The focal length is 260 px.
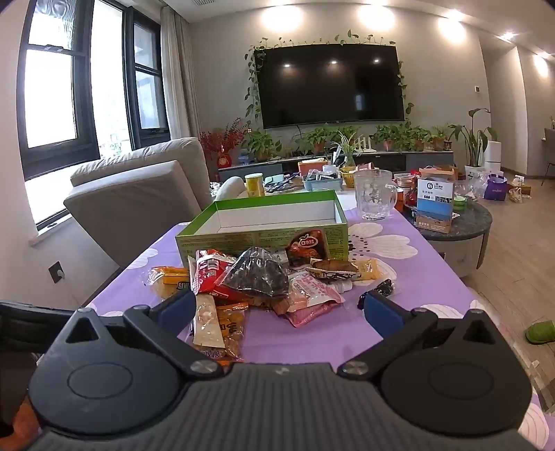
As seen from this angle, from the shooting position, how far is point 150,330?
68 mm

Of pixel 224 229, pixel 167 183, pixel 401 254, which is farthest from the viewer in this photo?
pixel 167 183

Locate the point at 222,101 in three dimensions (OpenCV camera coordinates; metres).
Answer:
(-0.600, -1.337, 2.408)

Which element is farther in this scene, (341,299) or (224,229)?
(224,229)

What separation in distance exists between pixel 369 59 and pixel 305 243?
2.70 metres

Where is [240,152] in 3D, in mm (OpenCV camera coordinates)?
(-408, -801, 2562)

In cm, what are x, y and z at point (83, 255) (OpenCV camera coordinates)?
(-105.2, 13.7, 107.8)

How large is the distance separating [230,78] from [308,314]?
8.815 ft

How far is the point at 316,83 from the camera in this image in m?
2.29

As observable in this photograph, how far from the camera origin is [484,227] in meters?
0.80

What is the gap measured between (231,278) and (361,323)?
0.16 meters

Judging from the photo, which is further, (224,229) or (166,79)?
(166,79)

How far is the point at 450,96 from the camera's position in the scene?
2.23 metres

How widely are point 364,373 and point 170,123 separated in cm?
255.3

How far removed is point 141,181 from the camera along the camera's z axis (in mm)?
683

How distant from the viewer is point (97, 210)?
2.412 ft

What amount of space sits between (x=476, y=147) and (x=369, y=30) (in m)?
1.79

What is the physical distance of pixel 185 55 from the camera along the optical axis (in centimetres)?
205.2

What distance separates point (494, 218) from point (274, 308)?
2190mm

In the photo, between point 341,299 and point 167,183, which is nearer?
point 341,299

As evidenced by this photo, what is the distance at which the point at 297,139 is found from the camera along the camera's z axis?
2.54 metres

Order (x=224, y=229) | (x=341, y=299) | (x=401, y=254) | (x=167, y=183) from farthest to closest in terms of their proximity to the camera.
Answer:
(x=167, y=183), (x=224, y=229), (x=401, y=254), (x=341, y=299)

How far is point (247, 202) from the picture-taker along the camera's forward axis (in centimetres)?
54.1
